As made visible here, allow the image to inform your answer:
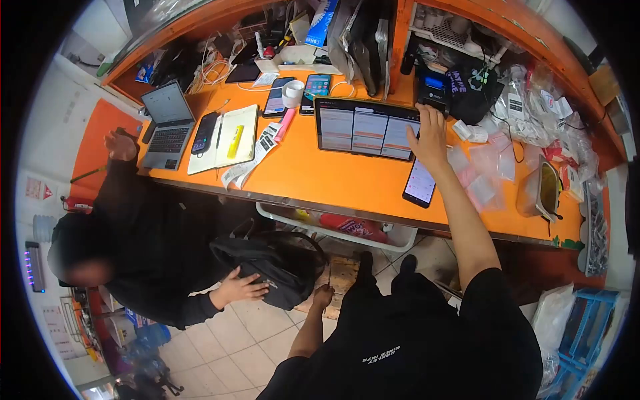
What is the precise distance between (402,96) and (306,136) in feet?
1.09

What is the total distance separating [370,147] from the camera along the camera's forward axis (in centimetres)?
50.4

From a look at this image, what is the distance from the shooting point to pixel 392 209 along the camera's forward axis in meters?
0.50

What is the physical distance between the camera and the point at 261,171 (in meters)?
0.55

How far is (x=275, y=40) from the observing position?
490 mm

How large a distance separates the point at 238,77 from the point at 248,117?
26.0cm

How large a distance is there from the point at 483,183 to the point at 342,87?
20.28 inches

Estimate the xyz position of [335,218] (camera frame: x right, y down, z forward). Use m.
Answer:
(0.026, 0.054, 1.020)

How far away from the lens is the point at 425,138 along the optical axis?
37.1 cm

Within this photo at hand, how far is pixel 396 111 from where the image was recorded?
39.5 cm

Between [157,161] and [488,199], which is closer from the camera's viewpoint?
[488,199]

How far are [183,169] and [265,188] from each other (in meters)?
0.38

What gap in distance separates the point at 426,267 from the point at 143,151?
1775mm

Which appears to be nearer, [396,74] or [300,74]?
[396,74]

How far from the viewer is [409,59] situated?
1.632 feet

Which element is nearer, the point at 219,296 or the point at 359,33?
the point at 359,33

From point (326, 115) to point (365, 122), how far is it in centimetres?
9.1

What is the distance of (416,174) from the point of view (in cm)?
50.4

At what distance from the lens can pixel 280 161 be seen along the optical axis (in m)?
0.55

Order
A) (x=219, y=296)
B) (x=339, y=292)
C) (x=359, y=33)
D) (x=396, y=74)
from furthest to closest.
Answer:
(x=339, y=292) → (x=219, y=296) → (x=396, y=74) → (x=359, y=33)

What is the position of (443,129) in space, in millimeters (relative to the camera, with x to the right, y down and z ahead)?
(242, -167, 367)

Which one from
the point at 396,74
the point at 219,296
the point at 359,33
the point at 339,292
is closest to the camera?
the point at 359,33

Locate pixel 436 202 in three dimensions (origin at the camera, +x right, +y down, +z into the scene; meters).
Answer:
(0.283, -0.016, 0.493)
